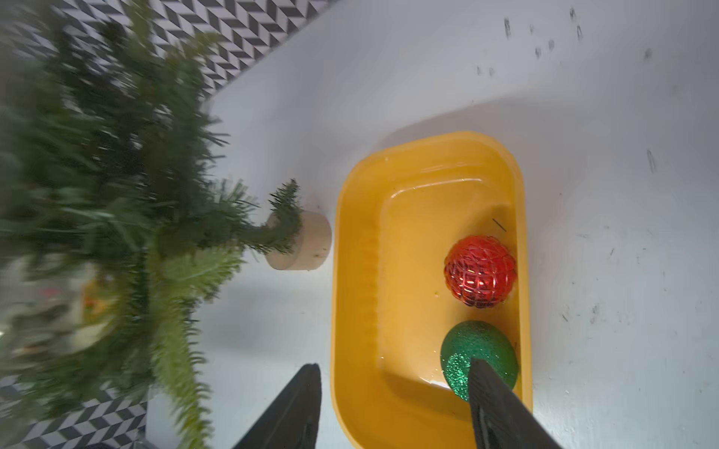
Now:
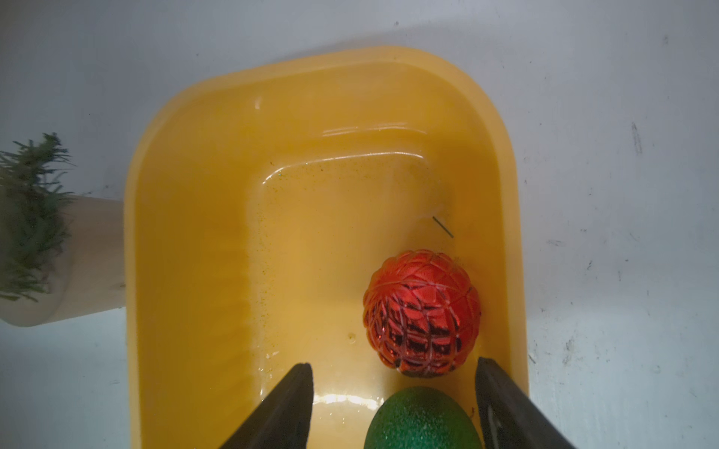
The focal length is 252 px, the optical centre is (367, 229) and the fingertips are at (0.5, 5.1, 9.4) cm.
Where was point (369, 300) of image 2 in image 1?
[447, 260]
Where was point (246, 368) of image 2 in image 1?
[374, 307]
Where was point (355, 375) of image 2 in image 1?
[438, 317]
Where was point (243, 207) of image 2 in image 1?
[377, 214]
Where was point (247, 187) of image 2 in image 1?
[380, 203]
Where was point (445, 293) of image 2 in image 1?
[489, 253]
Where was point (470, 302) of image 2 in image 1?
[505, 260]
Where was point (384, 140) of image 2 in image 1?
[460, 172]
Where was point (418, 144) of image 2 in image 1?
[481, 174]
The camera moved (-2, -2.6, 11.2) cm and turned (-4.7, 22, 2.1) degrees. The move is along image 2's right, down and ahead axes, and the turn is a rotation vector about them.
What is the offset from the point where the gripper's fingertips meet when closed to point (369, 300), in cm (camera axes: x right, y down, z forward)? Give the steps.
Same point in image 1: (447, 260)
Lens distortion: small
Corrected for the turn = (447, 260) rotated by (4.7, -22, -2.1) degrees = (348, 237)
Parallax in y = 237 − 300 = -63 px
Pixels from centre = 237 − 229 = 8 px
Depth = (focal length × move down − pixels from centre × move ahead) / parallax = (252 × (-2.6) − 8 × 11.2) / (-63) = (-655.2 − 89.6) / (-63) = -744.8 / (-63) = 11.8 cm
Right of the camera ≈ 0.1 cm
Down from the camera ≈ 3.1 cm
From the fingertips = (right, down, depth) − fingertips = (0.1, 3.1, 11.8) − (0.5, 5.1, 9.4) = (-0.4, -2.0, 2.4) cm
Between the fingers? no
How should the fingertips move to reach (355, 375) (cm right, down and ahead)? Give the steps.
Same point in image 1: (438, 317)
Lens distortion: small
Corrected for the turn = (438, 317) rotated by (4.7, -22, -2.1) degrees = (341, 291)
Parallax in y = 291 − 375 = -84 px
Pixels from centre = 291 − 229 = 62 px
Depth = (focal length × move down − pixels from centre × move ahead) / parallax = (252 × (-2.6) − 62 × 11.2) / (-84) = (-655.2 − 694.4) / (-84) = -1349.6 / (-84) = 16.1 cm
Right of the camera ≈ -0.8 cm
Down from the camera ≈ 8.7 cm
From the fingertips = (right, down, depth) − fingertips = (-0.8, 8.7, 16.1) − (0.5, 5.1, 9.4) = (-1.3, 3.6, 6.7) cm
Between the fingers? no
